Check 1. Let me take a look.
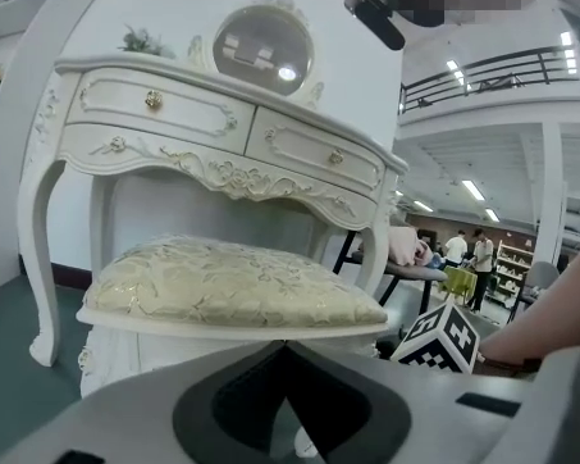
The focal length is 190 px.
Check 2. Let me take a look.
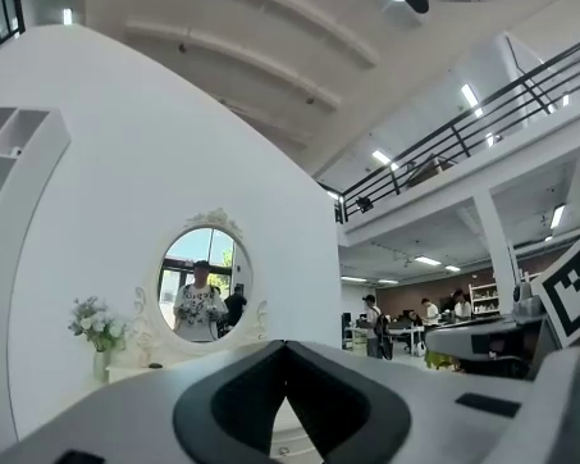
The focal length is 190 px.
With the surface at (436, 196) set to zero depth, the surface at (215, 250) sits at -1282 mm.
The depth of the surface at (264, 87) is 3932 mm.
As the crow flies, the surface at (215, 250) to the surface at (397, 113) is 4628 mm.
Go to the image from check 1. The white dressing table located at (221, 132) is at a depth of 367 mm.
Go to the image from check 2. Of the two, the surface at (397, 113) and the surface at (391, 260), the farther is the surface at (391, 260).
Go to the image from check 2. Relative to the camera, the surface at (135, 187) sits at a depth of 797 mm.
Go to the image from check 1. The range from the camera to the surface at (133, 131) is 285 mm.
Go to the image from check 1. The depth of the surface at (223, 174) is 377 mm.
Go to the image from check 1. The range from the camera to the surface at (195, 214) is 700 mm.
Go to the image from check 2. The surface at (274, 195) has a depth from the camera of 1240 mm.
